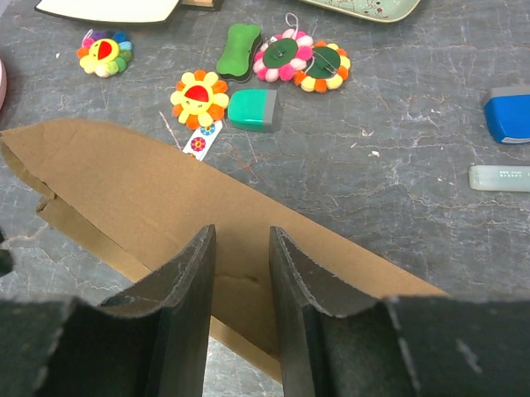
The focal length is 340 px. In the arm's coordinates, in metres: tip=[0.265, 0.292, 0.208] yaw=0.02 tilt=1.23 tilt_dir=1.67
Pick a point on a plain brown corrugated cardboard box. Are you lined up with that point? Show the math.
Plain brown corrugated cardboard box: pixel (122, 192)
Spot straight below the gripper: (244, 236)
Gap right in the image ≈ -0.056 m
Gap up in the image ≈ 0.021 m
Image right, in the arm's axes = (cos(yaw), sin(yaw)) = (cos(0.02), sin(0.02)) = (1.000, 0.020)
Image up, in the arm's axes = (-sin(yaw), cos(yaw)) = (-0.020, 1.000)
Move = gap right × image right + gap up × image up = -0.056 × (1.000, 0.020) + 0.021 × (-0.020, 1.000) = (-0.056, 0.020) m
Goal = tip + move = (0.265, 0.292) + (-0.056, 0.020) = (0.209, 0.312) m
Distance to move = √((-0.056)² + 0.020²) = 0.059 m
Lined up (within 0.02 m)? 0.059 ≥ 0.02, so no
